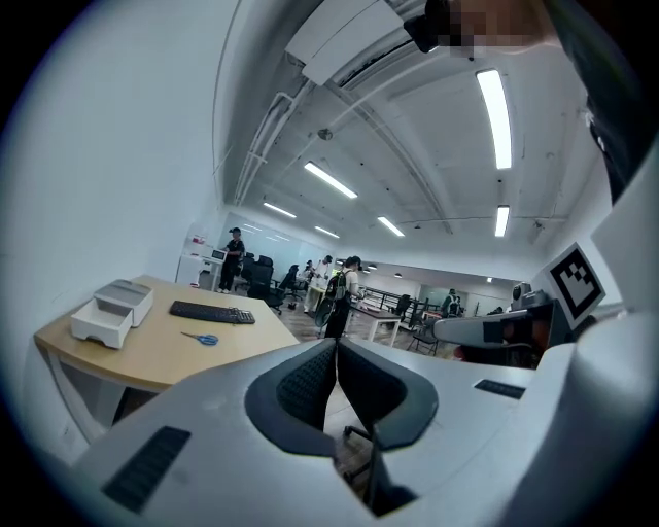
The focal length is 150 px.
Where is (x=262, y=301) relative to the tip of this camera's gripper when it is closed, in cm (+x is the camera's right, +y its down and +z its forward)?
(-62.0, 27.8, 116.3)

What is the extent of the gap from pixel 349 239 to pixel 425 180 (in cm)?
395.9

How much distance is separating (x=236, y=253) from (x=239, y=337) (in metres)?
3.320

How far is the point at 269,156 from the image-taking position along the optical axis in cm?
347.3

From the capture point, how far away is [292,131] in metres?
2.451

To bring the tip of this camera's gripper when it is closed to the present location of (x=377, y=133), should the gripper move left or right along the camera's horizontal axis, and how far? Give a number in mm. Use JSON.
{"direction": "right", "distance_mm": 674}

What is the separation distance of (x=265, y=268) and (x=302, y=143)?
2719 millimetres

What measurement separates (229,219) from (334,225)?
12.804ft

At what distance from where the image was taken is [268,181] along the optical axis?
479.1cm

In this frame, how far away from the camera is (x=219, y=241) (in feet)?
14.838

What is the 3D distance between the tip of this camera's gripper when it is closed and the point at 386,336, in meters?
4.130

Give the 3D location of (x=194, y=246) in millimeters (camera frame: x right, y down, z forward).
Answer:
(-1884, -229, 1712)

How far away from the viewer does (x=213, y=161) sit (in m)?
1.515

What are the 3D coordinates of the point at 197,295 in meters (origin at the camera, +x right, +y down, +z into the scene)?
(-0.886, 0.215, 0.824)

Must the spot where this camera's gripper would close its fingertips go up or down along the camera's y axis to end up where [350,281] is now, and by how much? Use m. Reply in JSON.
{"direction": "down", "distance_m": 0.207}

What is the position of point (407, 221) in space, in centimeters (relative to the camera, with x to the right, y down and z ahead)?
(240.8, -133.4, 464.2)

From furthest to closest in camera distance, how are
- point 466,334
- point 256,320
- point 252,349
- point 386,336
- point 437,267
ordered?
1. point 437,267
2. point 386,336
3. point 256,320
4. point 252,349
5. point 466,334

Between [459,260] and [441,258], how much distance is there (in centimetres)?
58.2

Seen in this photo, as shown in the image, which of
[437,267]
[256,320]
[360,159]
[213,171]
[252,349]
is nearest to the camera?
[252,349]

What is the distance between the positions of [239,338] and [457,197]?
4.234 m

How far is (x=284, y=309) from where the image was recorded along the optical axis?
3707mm

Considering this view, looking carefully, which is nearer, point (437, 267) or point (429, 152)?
point (429, 152)

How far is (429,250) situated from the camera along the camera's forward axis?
15.265 feet

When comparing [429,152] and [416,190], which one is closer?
[429,152]

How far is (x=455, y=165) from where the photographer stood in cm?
203.8

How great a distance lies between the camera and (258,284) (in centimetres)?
237.7

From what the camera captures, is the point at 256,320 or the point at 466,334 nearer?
the point at 466,334
